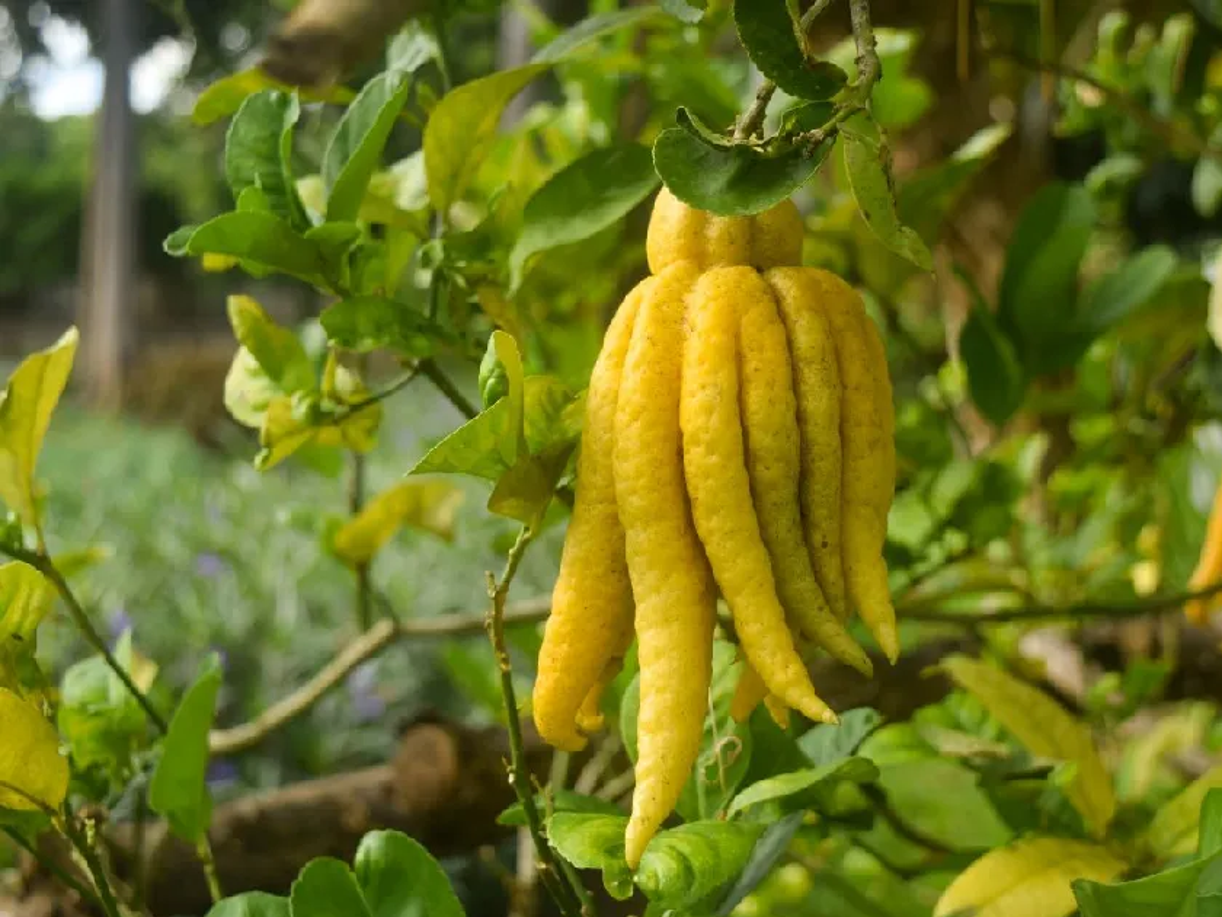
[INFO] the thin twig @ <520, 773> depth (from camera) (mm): 509
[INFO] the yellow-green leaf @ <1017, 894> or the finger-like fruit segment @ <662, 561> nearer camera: finger-like fruit segment
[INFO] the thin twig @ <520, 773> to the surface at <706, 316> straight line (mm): 135
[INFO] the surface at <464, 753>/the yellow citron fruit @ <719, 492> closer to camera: yellow citron fruit @ <719, 492>
